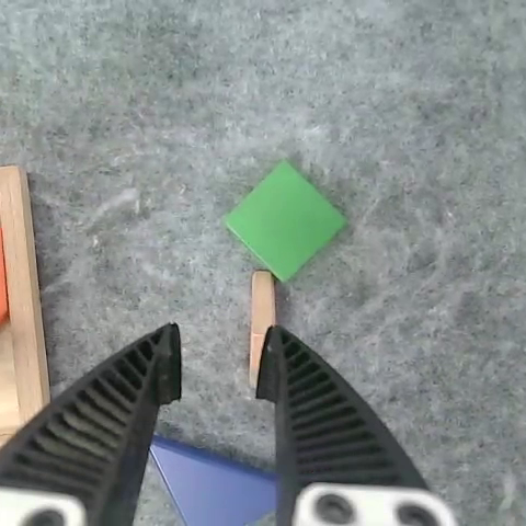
**Question:** From the camera, how far is the green square (m)? A rough figure will do. Return JSON.
**Answer:** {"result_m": 0.20}

**Question:** To grasp the green square, what opening width is needed (m)? A rough figure will do. Return JSON.
**Answer:** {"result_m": 0.04}

**Question:** What depth does the camera see the blue triangle at (m)? A rough figure will do. Return JSON.
**Answer:** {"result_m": 0.20}

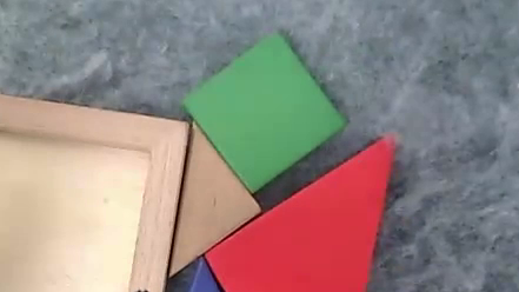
**Question:** From the camera, how far is the green square (m)? A rough figure will do. Return JSON.
**Answer:** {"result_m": 0.16}

**Question:** What depth does the camera see the large red triangle @ [308, 285] at (m)? A rough figure will do. Return JSON.
**Answer:** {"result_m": 0.16}

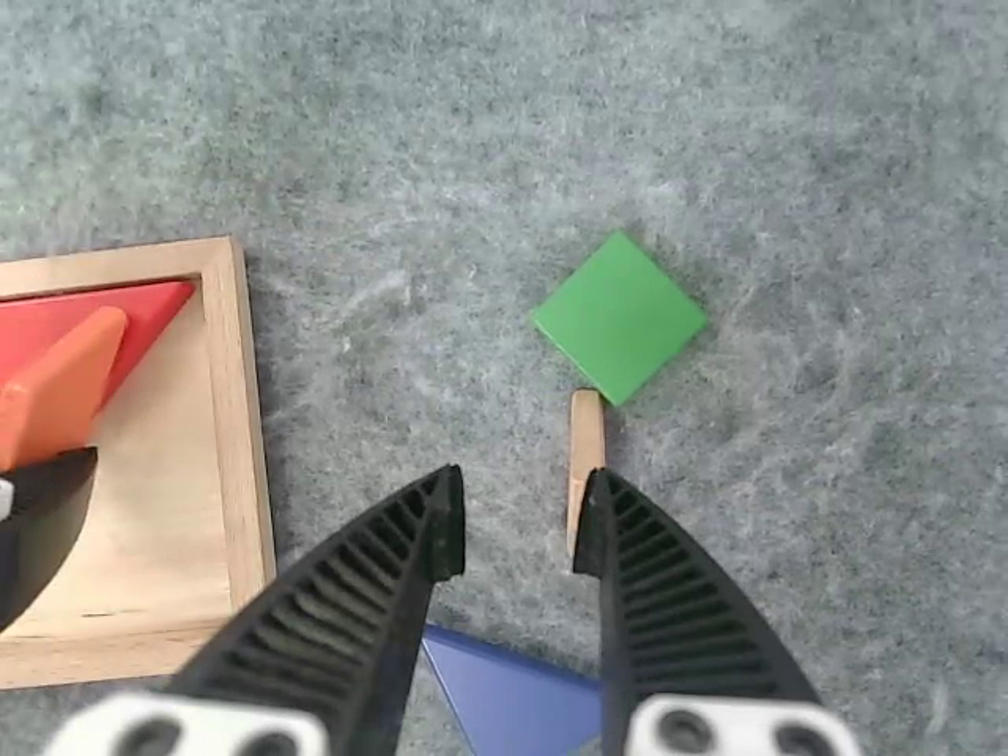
**Question:** From the camera, how far is the blue triangle (m)? A rough figure will do. Return JSON.
**Answer:** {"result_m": 0.20}

**Question:** What depth does the camera see the green square at (m)? A rough figure will do. Return JSON.
**Answer:** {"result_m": 0.20}

